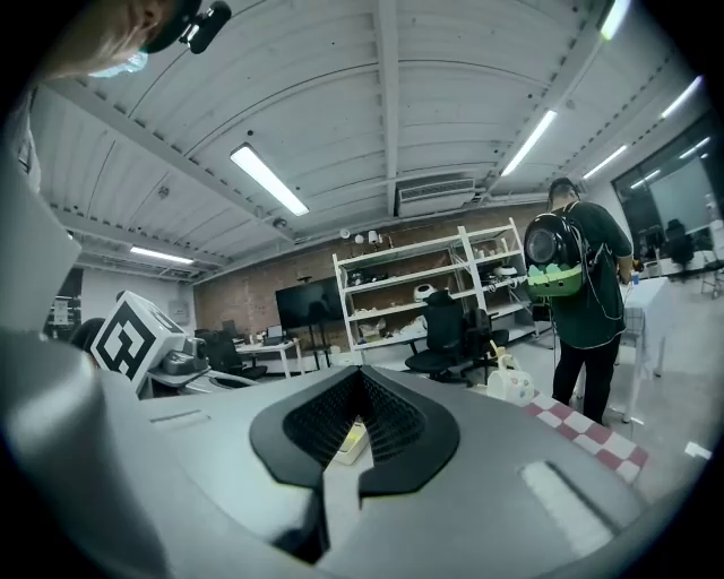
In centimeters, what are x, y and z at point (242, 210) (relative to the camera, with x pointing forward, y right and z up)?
(194.4, -163.2, 101.6)

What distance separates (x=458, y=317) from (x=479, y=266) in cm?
139.1

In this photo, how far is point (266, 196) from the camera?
80.36 inches

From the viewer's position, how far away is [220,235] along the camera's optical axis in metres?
2.572

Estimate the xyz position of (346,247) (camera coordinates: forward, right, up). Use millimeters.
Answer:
(3152, -296, 720)

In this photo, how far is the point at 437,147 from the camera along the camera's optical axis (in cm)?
170.8

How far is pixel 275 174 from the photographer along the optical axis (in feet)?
4.446

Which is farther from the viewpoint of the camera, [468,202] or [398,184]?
[468,202]

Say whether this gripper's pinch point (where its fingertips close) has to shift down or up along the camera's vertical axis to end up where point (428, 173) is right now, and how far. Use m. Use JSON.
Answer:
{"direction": "up", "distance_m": 1.540}

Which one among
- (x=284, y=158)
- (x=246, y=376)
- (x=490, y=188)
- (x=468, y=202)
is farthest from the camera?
(x=468, y=202)

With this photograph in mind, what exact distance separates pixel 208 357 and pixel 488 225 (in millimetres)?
5067

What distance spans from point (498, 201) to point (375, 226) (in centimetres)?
245.4

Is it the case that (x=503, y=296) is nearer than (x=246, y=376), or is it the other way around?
(x=246, y=376)

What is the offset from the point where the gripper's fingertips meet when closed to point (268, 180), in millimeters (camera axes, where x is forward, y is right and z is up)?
(1269, -897, 1066)

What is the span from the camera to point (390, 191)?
232.4 cm

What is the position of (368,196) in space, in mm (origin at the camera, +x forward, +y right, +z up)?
(2605, 93, 1457)

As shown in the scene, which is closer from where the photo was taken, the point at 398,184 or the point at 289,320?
the point at 398,184

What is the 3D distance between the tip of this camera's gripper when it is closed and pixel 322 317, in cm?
270.8

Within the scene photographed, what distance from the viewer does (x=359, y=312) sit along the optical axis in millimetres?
2476

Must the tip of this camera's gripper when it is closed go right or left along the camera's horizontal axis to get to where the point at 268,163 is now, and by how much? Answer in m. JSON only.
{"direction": "left", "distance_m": 1.037}

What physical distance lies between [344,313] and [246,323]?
2591 mm

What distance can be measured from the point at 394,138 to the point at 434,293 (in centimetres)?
178.4

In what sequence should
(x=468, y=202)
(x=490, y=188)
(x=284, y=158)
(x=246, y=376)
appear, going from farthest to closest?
(x=468, y=202)
(x=490, y=188)
(x=246, y=376)
(x=284, y=158)

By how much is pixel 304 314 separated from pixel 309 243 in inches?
54.78

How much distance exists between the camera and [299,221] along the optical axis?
2924 mm

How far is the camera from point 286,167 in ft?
5.503

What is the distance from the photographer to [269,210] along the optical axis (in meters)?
2.398
